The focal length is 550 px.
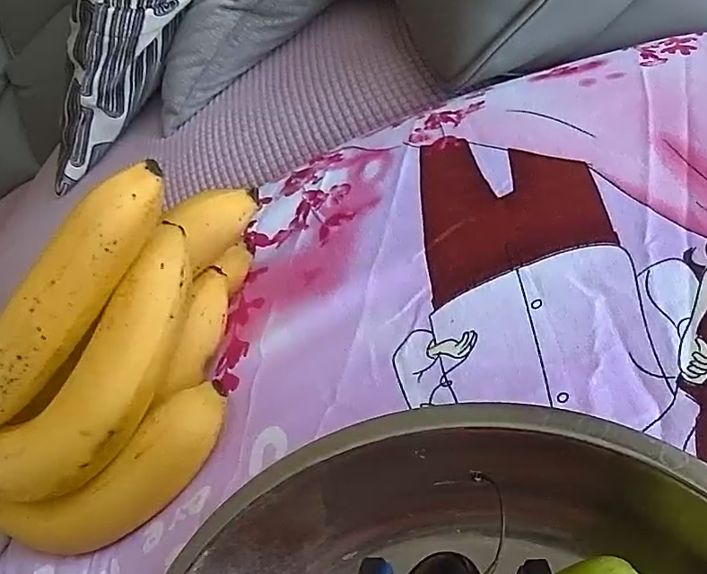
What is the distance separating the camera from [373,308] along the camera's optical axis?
23.9 centimetres

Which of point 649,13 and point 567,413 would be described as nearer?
point 567,413

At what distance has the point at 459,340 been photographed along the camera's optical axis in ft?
0.679

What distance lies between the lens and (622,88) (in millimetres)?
262

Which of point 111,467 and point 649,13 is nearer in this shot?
point 111,467

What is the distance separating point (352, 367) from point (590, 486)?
0.114 meters

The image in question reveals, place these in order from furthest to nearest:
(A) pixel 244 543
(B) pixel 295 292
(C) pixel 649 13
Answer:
(C) pixel 649 13
(B) pixel 295 292
(A) pixel 244 543

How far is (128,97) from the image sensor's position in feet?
1.592

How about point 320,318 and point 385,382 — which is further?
point 320,318

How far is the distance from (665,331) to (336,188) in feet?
0.651

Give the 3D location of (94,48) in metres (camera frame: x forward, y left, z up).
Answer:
(0.424, 0.233, 0.224)

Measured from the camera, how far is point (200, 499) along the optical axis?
221mm

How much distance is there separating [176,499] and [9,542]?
16.3cm

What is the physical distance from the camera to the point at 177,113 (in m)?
0.466

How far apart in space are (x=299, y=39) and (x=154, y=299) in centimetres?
34.7

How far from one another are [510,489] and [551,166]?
16.0 cm

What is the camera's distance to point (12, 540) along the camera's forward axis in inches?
10.88

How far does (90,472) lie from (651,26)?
412 mm

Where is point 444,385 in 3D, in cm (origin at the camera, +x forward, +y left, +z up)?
(19.7, -3.3, -3.6)

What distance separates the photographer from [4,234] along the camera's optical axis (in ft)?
2.157

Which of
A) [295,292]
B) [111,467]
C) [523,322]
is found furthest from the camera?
[295,292]

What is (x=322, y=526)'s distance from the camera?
0.168 meters

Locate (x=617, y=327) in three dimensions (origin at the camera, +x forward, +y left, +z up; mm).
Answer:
(179, -93, -11)
